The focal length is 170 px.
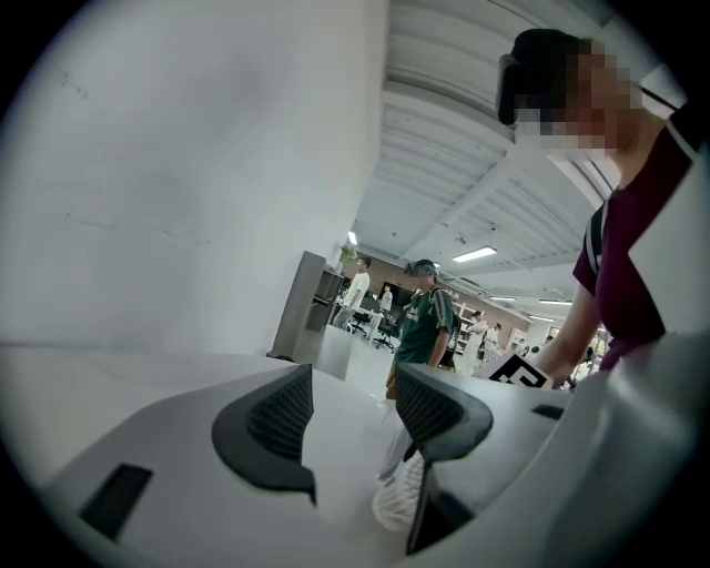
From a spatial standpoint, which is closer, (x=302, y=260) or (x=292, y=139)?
(x=292, y=139)

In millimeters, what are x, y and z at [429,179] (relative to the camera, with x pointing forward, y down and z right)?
(1909, -1432, 1020)

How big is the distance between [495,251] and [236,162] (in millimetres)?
3201

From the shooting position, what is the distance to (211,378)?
0.199 meters

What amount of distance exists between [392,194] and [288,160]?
259.2 centimetres

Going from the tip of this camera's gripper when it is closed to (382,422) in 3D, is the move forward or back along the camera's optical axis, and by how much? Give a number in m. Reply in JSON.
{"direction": "forward", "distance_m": 0.156}

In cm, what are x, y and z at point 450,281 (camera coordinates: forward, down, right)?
(466.5, -14.5, 294.8)

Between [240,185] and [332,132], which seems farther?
[332,132]

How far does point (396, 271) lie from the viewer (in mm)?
5020

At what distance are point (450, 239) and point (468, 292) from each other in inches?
90.27

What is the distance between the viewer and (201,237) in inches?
11.44

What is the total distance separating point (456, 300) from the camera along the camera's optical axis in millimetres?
4619

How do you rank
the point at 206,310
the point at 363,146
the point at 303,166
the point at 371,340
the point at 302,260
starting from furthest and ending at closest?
the point at 371,340
the point at 363,146
the point at 302,260
the point at 303,166
the point at 206,310

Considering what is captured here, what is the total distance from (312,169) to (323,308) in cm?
109.7

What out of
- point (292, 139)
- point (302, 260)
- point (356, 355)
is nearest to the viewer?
point (292, 139)

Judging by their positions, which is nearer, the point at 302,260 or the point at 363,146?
the point at 302,260

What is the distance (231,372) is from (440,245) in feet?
14.231

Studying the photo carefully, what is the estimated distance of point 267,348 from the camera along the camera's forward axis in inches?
32.52

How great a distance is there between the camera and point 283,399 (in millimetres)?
67

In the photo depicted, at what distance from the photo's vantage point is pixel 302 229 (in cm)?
76.0

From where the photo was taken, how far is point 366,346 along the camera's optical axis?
3.660 metres

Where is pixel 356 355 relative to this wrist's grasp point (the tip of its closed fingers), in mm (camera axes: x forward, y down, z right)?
(2899, 1254, 50)

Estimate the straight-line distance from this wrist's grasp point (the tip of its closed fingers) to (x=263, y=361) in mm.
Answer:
303

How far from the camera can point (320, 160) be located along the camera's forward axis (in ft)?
2.090

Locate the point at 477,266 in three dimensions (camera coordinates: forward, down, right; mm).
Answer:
(3933, -522, 3359)

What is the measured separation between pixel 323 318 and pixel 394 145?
2067 mm

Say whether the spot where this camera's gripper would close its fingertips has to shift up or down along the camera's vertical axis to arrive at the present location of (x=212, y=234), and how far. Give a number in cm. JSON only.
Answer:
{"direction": "up", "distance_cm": 17.5}
